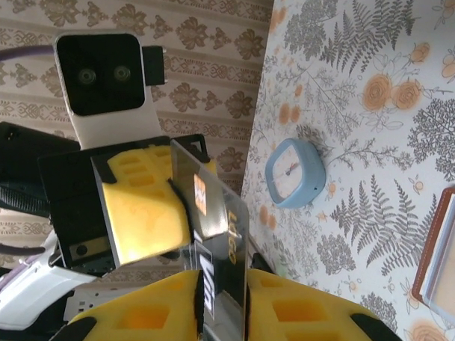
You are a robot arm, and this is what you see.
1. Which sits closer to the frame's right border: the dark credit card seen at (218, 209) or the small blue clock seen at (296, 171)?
The small blue clock.
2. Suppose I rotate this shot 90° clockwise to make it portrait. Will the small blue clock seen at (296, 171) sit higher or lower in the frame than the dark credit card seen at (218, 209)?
Lower.
